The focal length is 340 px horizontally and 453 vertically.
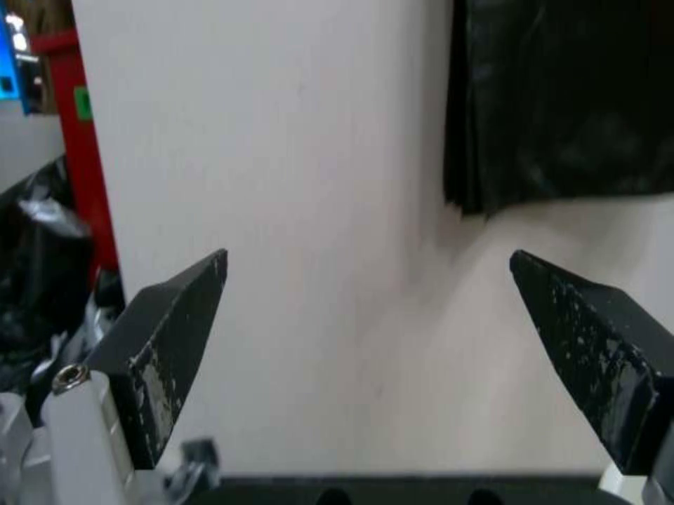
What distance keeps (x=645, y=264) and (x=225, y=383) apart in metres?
0.60

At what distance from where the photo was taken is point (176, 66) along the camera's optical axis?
0.42m

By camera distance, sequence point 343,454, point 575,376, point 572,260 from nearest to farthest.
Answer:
point 575,376
point 572,260
point 343,454

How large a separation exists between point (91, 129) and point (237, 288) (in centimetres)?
35.9

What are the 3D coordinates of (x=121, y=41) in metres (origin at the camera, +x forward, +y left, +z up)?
(0.424, 0.271, 0.201)

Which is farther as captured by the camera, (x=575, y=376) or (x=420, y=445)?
(x=420, y=445)

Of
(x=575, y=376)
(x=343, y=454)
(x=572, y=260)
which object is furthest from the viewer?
(x=343, y=454)

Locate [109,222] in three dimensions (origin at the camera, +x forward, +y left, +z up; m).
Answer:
(0.606, 0.407, 0.044)

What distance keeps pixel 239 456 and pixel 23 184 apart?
0.51 meters

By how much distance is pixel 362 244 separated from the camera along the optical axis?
1.515 feet

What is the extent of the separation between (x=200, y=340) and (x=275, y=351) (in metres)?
0.41

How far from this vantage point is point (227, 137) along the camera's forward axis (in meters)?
0.44

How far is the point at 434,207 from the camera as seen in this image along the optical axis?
0.45 meters

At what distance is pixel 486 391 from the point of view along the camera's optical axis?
19.87 inches

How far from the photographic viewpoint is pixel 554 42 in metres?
0.35

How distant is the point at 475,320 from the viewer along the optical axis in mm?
480

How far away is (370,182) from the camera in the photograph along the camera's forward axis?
0.44 m

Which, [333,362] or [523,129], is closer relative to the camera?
[523,129]

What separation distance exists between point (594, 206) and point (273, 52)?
43.1 cm

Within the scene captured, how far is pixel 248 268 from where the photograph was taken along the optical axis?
478 millimetres

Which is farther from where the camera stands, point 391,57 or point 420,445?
point 420,445

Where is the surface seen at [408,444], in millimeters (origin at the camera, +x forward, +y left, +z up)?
(532, -108, -219)

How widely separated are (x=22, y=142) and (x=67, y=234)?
0.688 feet
